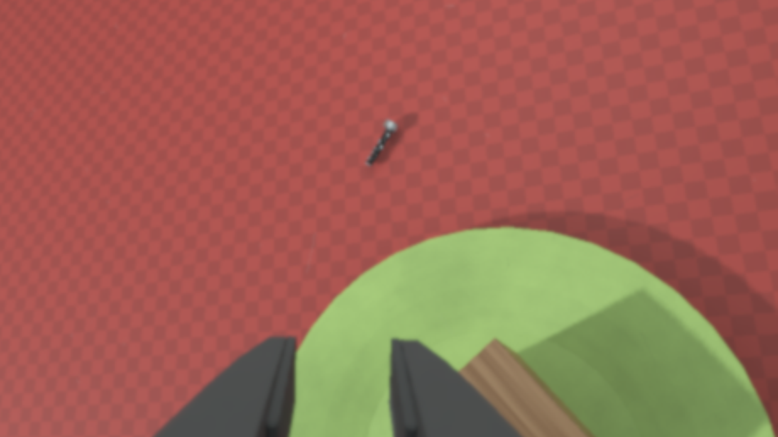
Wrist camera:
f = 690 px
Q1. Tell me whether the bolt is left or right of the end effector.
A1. right

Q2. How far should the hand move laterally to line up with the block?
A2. 9.0 cm to the right

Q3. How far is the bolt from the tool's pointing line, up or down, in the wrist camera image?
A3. 1.7 cm up

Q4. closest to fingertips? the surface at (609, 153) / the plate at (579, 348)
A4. the plate

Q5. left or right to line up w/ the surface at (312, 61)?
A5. left

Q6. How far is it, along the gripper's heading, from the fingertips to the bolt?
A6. 33.6 cm

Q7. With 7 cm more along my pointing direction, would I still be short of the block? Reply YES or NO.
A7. YES

